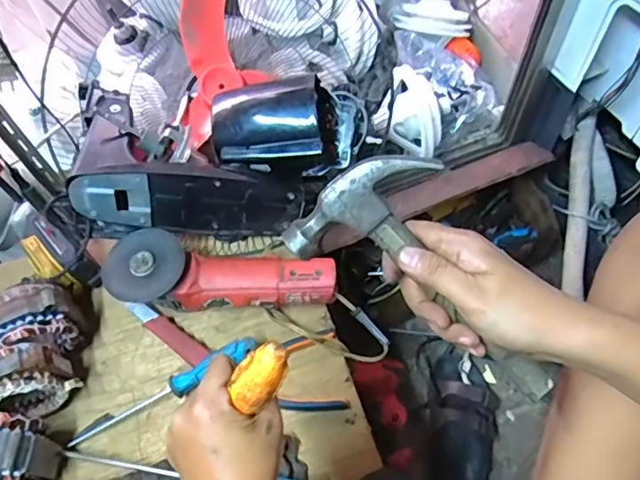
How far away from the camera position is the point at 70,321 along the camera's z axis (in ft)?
2.112

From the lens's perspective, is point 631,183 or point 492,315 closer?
point 492,315

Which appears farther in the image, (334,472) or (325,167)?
(325,167)

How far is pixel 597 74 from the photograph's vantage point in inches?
34.84

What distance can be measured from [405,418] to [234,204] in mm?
487

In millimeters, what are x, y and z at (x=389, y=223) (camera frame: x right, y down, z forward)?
(45, -11, 342)

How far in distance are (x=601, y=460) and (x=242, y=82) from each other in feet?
2.032

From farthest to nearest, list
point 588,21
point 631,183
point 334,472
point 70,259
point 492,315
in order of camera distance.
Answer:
point 631,183 > point 588,21 > point 70,259 > point 334,472 > point 492,315

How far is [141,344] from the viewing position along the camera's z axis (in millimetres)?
690

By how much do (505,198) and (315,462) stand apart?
0.694m

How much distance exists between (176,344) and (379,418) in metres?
0.391

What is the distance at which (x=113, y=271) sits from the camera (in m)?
0.648

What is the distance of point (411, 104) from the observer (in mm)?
887

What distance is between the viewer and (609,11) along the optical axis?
710 mm

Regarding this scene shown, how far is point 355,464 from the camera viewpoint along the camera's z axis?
0.610m

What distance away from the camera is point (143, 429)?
63.5 centimetres

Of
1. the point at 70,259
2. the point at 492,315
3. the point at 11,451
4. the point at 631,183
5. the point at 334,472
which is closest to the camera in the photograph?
the point at 492,315

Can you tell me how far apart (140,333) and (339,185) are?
0.465 metres

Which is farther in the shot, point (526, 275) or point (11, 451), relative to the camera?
point (11, 451)

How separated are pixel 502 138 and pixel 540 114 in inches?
3.40

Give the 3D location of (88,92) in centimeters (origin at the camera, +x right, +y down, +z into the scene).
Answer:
(-32.2, -20.5, 73.6)

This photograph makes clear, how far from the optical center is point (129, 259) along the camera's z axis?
651mm

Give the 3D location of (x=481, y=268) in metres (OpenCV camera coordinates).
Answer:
(0.097, 0.017, 0.323)
